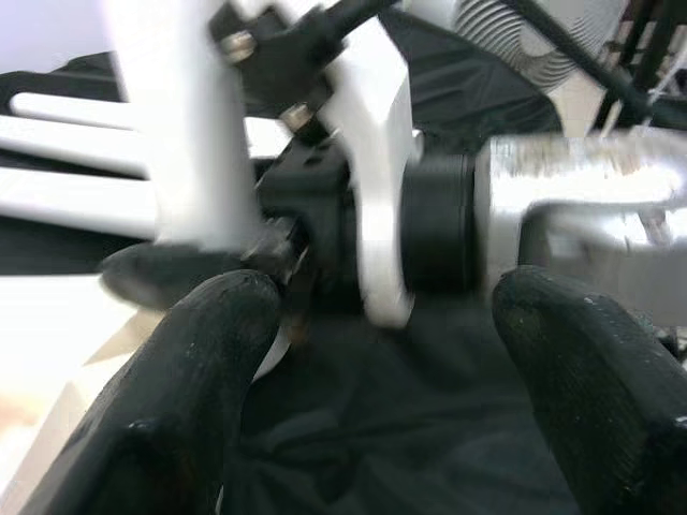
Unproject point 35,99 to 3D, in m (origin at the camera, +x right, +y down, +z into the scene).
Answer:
(-0.260, -0.130, 0.355)

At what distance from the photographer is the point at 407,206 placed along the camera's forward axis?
126 millimetres

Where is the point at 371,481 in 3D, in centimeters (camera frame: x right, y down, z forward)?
(0.9, 8.9, 17.0)

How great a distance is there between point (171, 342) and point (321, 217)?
7.5 centimetres

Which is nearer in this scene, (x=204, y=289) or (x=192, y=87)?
(x=204, y=289)

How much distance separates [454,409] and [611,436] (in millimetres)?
139

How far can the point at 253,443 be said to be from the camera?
0.18 m

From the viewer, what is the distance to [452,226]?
0.12 m

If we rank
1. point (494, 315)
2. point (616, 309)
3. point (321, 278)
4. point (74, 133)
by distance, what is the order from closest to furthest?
point (616, 309) < point (494, 315) < point (321, 278) < point (74, 133)

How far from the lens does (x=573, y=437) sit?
2.77 inches

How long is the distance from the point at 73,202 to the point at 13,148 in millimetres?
119

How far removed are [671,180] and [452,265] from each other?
0.186ft

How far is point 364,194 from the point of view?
0.409 ft

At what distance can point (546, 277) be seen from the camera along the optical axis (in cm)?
8.6

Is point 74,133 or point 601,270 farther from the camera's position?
point 74,133

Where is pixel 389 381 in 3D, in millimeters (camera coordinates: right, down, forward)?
(18, 58, 202)

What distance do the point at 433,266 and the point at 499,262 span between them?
19 mm

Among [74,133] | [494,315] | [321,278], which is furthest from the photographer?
[74,133]

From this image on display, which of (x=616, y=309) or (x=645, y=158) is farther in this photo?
(x=645, y=158)

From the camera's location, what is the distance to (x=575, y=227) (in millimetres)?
111

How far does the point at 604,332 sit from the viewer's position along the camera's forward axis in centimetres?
6.5

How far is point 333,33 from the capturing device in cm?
9.7

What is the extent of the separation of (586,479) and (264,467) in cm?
13.6
